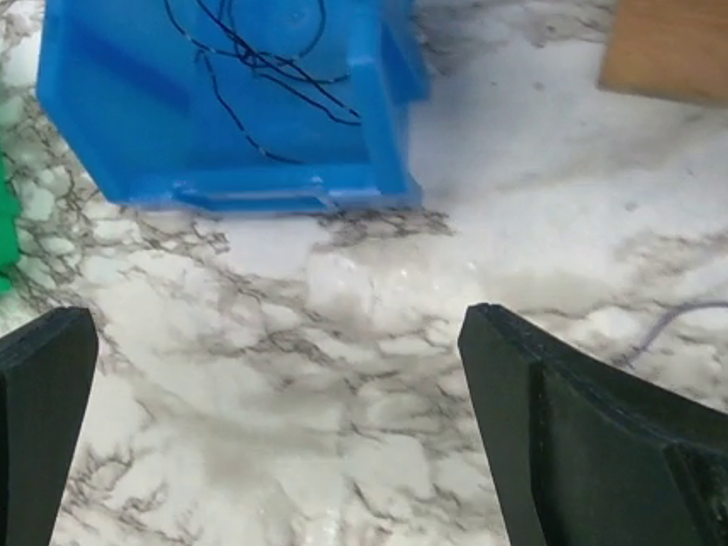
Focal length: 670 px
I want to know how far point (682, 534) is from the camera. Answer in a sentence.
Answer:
Point (682, 534) has a depth from the camera of 0.069 meters.
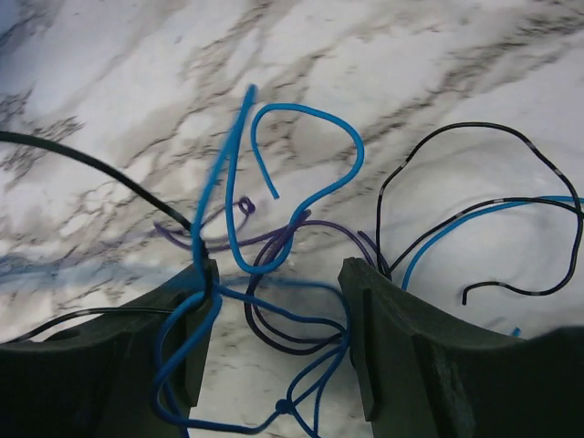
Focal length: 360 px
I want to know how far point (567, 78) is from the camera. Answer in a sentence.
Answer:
Point (567, 78) has a depth from the camera of 0.134 meters.
